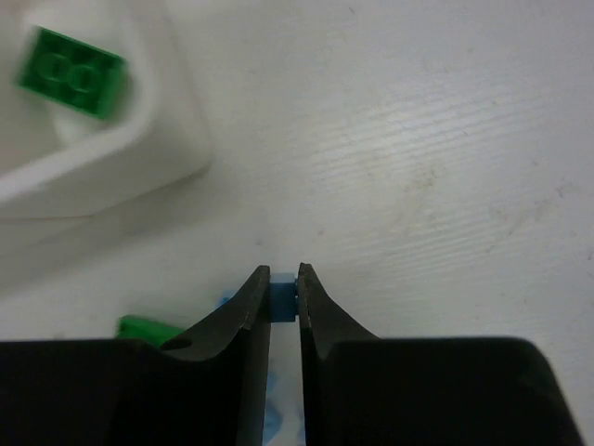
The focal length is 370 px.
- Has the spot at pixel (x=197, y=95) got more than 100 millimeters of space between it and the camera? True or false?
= True.
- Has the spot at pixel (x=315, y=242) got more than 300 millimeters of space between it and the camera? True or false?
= False.
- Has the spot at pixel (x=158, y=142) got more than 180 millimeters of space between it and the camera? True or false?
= False.
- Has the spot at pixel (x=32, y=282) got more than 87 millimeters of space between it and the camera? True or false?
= True.
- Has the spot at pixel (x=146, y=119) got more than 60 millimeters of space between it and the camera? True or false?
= True.
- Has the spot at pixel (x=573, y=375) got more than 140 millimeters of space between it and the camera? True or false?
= True.
